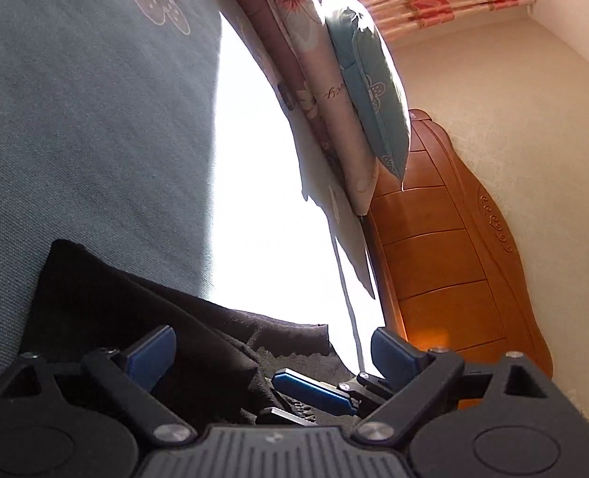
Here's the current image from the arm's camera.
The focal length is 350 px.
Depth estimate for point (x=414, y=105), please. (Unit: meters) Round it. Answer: Approximately 2.02 m.
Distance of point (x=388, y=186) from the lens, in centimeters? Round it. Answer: 160 cm.
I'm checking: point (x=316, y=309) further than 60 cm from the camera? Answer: no
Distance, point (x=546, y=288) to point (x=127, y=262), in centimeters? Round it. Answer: About 160 cm.
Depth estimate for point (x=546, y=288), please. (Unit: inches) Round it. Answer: I'd say 48 in.
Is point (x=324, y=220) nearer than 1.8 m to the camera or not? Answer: yes
